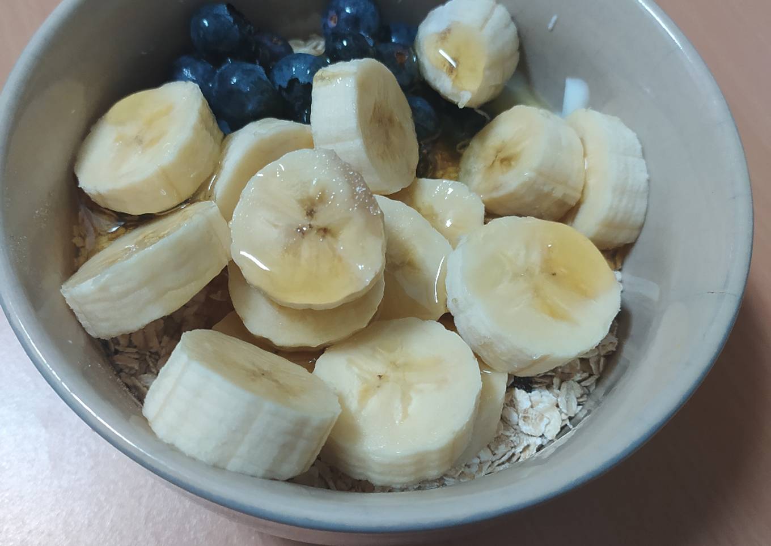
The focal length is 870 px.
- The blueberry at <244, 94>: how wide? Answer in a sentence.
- A gripper closing on the blueberry at <244, 94> needs an opening of about 0.6 inches.
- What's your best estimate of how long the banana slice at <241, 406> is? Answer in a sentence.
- Judging from the image, the banana slice at <241, 406> is about 1.2 inches long.
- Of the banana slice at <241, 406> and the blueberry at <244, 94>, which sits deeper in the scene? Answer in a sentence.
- Comparing the blueberry at <244, 94> and the banana slice at <241, 406>, the more distant object is the blueberry.
